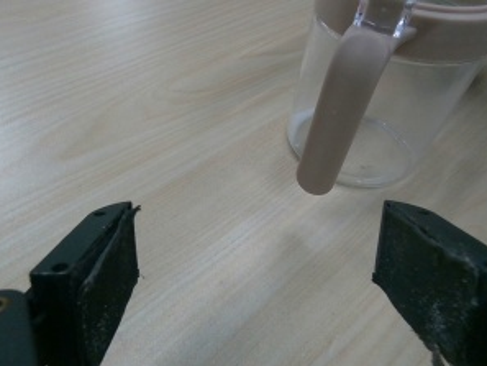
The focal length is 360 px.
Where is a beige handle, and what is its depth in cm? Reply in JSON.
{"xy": [366, 46], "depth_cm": 11.9}
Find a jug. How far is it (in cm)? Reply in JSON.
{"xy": [368, 92], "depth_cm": 12.5}
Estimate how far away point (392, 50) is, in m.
0.120
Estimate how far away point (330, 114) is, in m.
0.134
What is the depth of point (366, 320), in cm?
14.8
